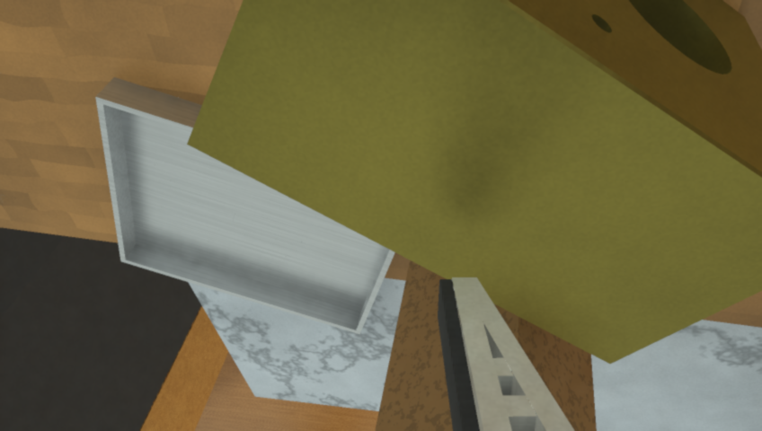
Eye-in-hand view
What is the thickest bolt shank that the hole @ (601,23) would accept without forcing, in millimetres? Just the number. 4
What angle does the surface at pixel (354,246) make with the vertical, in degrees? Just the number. 90
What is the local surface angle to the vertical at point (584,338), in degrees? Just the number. 90
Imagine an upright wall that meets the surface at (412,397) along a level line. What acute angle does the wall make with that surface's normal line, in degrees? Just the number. 90
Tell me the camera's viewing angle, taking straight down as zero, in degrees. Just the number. 47
